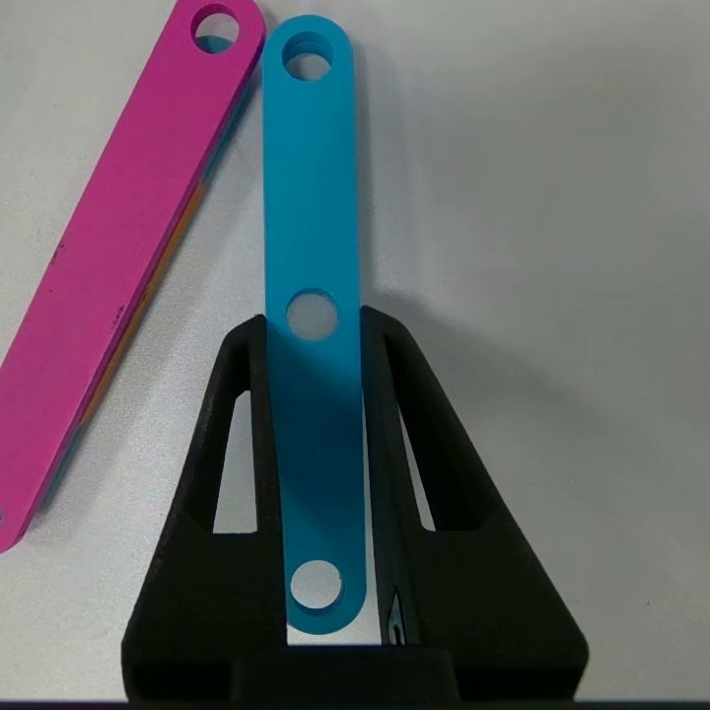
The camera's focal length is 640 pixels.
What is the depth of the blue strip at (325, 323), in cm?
12.1
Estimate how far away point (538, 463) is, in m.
0.131
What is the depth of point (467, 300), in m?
0.132
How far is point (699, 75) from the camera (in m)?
0.125
